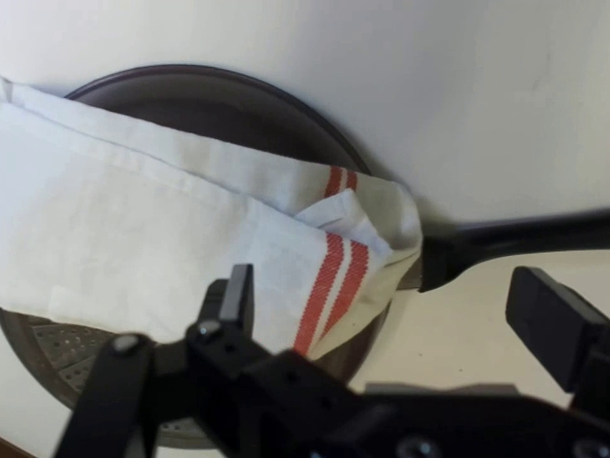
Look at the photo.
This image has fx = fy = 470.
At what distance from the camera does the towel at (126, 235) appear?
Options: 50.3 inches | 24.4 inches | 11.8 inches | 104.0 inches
11.8 inches

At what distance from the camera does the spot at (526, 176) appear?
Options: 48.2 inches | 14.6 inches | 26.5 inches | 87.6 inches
14.6 inches

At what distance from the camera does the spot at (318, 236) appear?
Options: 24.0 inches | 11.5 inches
11.5 inches

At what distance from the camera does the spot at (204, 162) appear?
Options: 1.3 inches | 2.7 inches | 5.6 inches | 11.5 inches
11.5 inches

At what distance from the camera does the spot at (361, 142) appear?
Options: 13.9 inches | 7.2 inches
13.9 inches

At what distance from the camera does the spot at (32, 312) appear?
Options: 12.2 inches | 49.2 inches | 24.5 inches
12.2 inches

